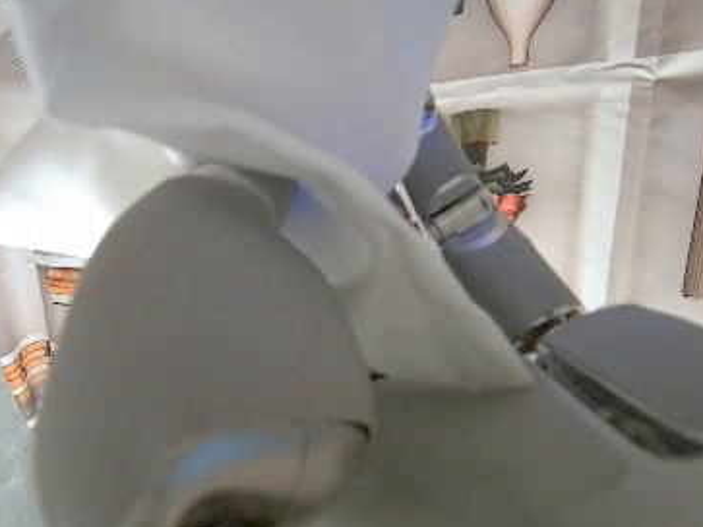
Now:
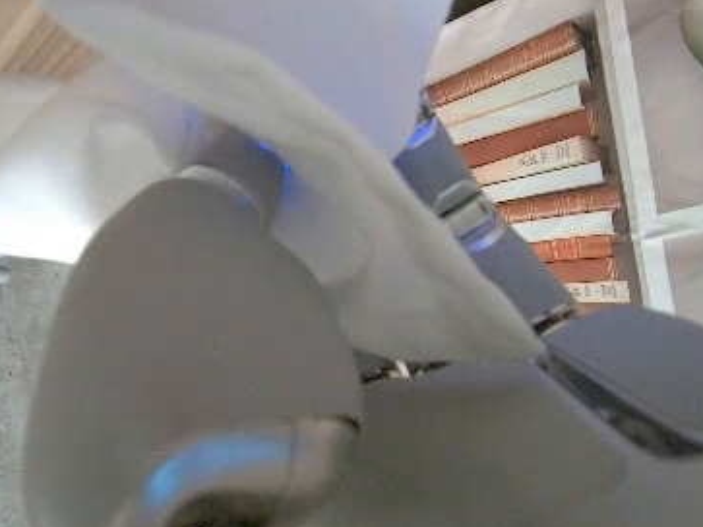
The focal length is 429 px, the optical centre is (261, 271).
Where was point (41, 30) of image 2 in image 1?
out of view
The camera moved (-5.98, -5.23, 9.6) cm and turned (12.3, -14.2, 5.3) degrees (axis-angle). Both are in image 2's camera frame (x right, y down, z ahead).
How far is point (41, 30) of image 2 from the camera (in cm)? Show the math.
Match in image 1: out of view, so can't triangulate
Depth ≈ 29.5 cm
